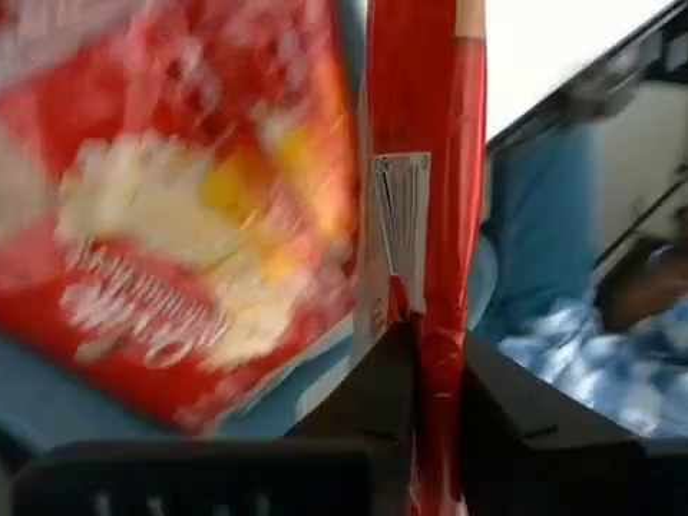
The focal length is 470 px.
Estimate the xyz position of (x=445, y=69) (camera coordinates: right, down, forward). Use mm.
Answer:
(18, -33, 81)

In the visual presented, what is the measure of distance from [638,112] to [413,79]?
221.3 cm

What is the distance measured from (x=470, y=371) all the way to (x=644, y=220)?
104.65 inches

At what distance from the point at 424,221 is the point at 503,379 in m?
0.032

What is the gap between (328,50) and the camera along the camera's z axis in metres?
0.195

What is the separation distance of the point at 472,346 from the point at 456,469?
0.022 metres

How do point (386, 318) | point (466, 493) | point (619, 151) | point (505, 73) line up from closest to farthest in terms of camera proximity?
point (466, 493)
point (386, 318)
point (505, 73)
point (619, 151)

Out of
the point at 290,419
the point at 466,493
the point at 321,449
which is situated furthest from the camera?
the point at 290,419

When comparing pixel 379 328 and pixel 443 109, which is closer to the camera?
pixel 443 109

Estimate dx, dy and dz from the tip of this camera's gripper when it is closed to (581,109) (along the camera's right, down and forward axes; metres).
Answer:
(0.193, -0.152, 0.289)

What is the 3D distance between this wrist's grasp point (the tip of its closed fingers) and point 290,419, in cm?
14.2

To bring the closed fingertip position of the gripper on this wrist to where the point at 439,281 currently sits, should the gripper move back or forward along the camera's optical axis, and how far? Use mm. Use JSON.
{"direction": "back", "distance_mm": 25}

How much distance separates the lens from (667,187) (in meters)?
2.281

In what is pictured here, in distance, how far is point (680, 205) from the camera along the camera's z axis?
2.379 metres

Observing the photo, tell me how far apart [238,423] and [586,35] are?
0.418m

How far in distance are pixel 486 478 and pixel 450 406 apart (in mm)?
14

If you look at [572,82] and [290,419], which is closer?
[290,419]

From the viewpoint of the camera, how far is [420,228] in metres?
0.088

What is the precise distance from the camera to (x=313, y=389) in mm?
239

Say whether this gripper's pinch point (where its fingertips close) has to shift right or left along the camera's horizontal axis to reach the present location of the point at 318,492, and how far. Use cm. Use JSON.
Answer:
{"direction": "left", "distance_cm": 2.0}

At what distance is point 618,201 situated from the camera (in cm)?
205.6

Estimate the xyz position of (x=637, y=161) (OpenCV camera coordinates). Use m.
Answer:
(1.327, -0.438, 1.996)

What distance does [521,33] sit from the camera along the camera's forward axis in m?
0.356

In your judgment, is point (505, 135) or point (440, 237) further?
point (505, 135)

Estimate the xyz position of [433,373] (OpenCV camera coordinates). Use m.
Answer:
(0.016, 0.021, 0.082)

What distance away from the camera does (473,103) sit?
80 millimetres

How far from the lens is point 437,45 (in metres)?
0.082
